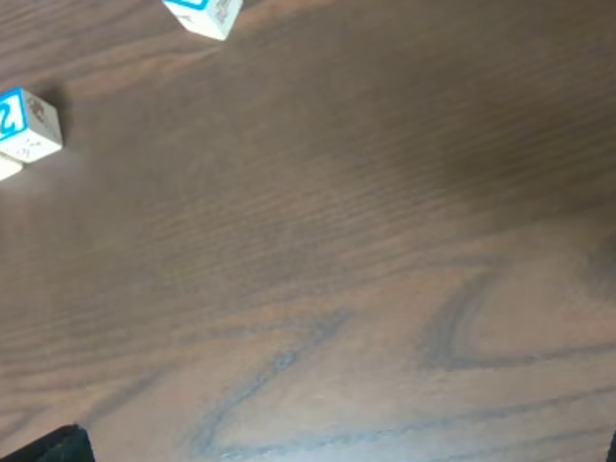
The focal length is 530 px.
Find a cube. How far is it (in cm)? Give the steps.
Pixel: (23, 128)
Endpoints: (15, 88), (27, 163)
Apparent size = √((27 − 15)² + (163 − 88)²) = 76 px
Physical size ≈ 4.5 cm
Distance from the camera = focal length × physical size / apparent size = 530 × 4.5 / 76 = 31.4 cm
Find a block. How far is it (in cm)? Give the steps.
Pixel: (201, 18)
Endpoints: (172, 10), (239, 10)
Apparent size = 239 − 172 = 67 px
Physical size ≈ 3.9 cm
Distance from the camera = focal length × physical size / apparent size = 530 × 3.9 / 67 = 30.9 cm
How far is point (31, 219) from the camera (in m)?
0.335
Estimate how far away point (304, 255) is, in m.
0.294
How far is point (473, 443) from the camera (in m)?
0.262
